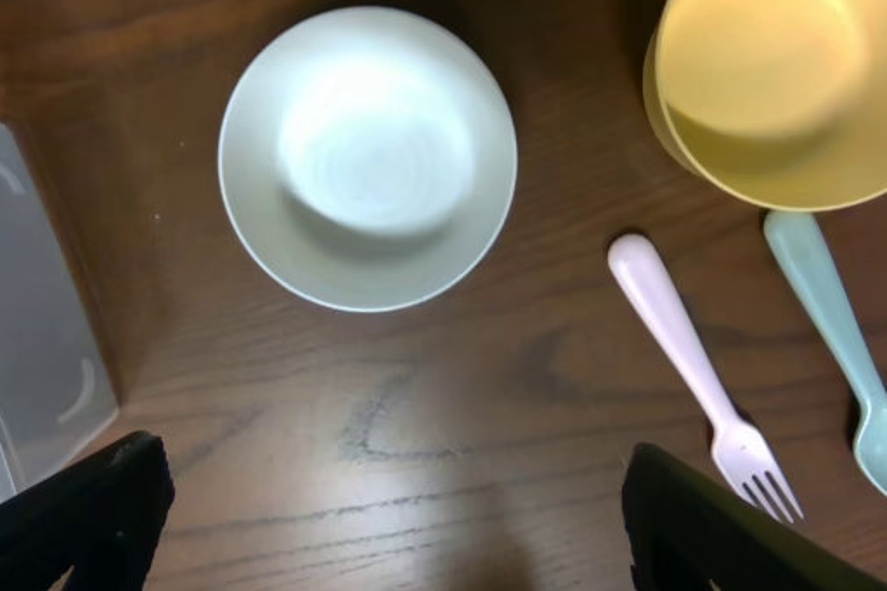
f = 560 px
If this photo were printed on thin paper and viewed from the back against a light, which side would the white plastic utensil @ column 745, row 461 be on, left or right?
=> left
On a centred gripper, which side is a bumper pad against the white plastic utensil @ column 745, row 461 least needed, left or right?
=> left
